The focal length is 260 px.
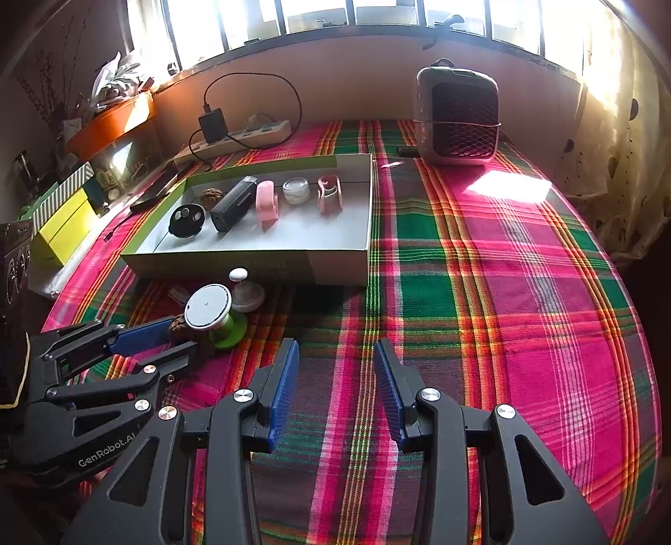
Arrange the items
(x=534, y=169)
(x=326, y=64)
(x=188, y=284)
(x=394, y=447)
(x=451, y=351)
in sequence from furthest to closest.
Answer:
(x=326, y=64) > (x=534, y=169) > (x=188, y=284) > (x=451, y=351) > (x=394, y=447)

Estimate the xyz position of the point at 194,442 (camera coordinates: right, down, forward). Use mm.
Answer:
(-44, 51, 62)

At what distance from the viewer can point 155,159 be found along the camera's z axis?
1.656ft

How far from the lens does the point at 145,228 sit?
0.740 feet

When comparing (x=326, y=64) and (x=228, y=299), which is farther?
(x=326, y=64)

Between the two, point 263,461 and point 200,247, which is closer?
point 263,461

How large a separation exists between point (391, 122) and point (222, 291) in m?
0.48

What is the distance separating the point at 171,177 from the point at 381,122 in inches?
16.27

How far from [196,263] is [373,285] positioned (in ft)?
0.45

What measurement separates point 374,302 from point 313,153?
27.9cm

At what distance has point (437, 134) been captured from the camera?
0.25 m

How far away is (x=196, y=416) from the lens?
0.07 meters

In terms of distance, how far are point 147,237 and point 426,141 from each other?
0.34 meters

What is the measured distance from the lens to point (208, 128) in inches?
16.02

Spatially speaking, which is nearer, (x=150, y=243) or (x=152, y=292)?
(x=152, y=292)

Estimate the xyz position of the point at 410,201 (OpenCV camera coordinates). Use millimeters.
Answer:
(76, -79, 239)

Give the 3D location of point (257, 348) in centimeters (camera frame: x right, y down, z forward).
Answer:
(-4.9, 4.3, 15.7)

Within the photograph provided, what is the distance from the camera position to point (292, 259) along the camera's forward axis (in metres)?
0.17

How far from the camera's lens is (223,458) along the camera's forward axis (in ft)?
0.16

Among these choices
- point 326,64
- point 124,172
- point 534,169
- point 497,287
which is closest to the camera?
point 497,287

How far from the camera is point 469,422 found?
0.07 m

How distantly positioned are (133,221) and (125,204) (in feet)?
0.52

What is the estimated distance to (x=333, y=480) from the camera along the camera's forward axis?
0.10 metres
